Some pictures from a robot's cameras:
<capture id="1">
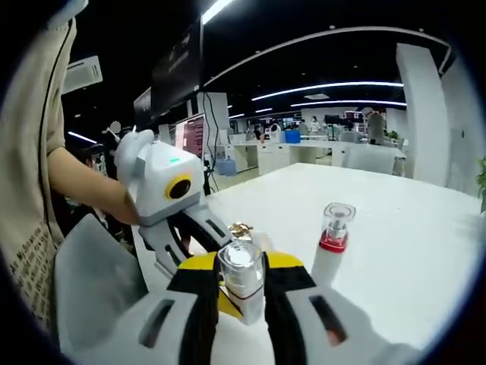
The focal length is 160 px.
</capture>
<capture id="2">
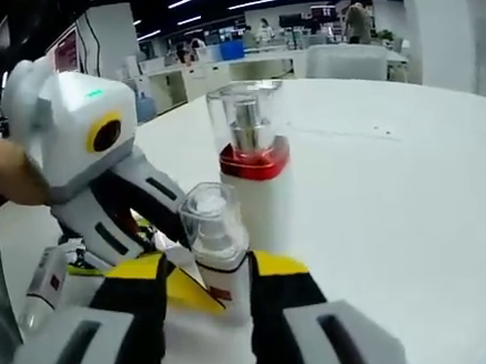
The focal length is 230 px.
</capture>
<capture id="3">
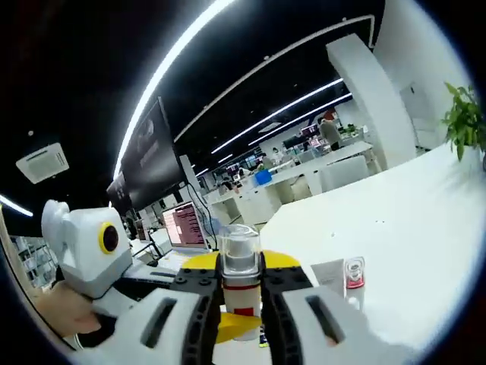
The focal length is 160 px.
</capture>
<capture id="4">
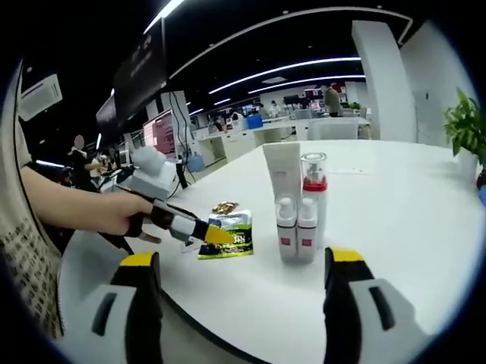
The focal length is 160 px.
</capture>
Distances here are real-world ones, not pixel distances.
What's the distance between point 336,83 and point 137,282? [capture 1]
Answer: ~5175mm
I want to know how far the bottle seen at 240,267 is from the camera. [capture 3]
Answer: ~94mm
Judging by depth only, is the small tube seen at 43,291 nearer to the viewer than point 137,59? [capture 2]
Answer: yes
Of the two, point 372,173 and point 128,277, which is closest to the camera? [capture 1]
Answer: point 128,277
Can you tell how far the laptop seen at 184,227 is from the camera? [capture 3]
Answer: ~713mm
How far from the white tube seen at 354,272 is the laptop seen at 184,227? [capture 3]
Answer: ~708mm
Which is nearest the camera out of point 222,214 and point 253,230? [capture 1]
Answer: point 253,230
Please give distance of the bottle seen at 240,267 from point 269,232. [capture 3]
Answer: ~870mm
